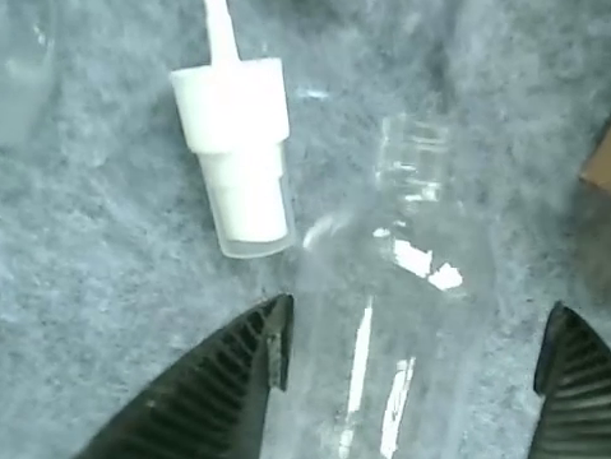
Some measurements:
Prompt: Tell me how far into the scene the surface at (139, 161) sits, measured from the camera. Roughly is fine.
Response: It's roughly 14 cm from the lens.

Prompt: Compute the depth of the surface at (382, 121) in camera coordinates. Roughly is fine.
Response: Close to 13 cm.

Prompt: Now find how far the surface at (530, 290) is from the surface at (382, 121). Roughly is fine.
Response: approx 6 cm

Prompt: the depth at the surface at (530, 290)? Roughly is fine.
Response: Somewhere near 14 cm.

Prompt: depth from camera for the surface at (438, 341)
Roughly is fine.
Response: About 15 cm from the camera.

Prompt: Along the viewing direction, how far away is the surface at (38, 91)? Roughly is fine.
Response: It's about 13 cm away.

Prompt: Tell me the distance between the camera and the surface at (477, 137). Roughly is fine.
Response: It's 13 cm away.

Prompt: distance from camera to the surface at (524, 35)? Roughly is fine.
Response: The depth is 13 cm.

